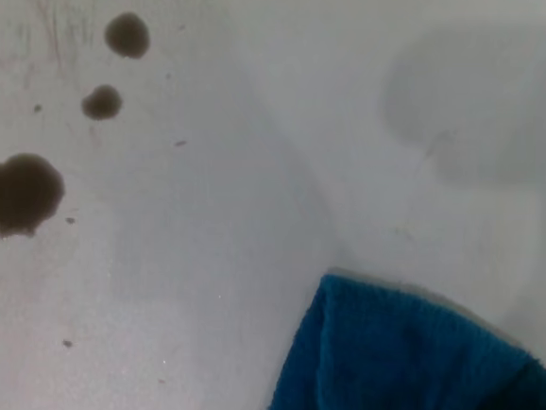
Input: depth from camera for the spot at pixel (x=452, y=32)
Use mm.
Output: around 196 mm
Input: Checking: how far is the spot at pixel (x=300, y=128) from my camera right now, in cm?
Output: around 19 cm
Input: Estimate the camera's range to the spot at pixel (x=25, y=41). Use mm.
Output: around 188 mm
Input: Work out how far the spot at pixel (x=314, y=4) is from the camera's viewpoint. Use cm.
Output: around 19 cm
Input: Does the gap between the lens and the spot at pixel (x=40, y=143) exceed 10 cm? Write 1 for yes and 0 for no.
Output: 1
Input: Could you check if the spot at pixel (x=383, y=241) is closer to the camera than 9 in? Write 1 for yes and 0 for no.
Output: 1
